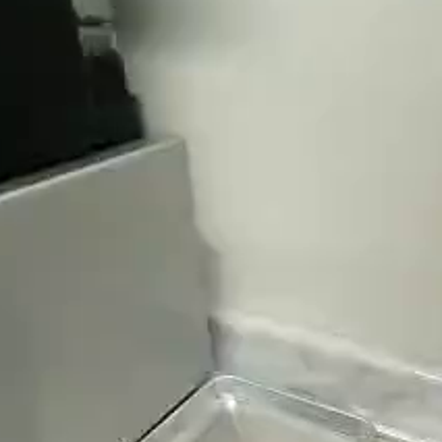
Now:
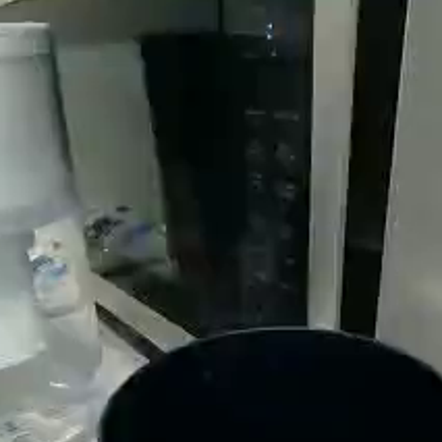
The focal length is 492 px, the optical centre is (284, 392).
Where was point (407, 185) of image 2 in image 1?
out of view
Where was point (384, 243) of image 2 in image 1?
out of view
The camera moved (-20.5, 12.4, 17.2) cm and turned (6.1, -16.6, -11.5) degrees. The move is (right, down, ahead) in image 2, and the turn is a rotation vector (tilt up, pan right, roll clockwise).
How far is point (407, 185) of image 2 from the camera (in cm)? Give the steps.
Same point in image 1: out of view, so can't triangulate
Estimated depth: about 23.1 cm
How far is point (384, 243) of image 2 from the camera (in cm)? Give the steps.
Same point in image 1: out of view, so can't triangulate
Estimated depth: about 23.7 cm
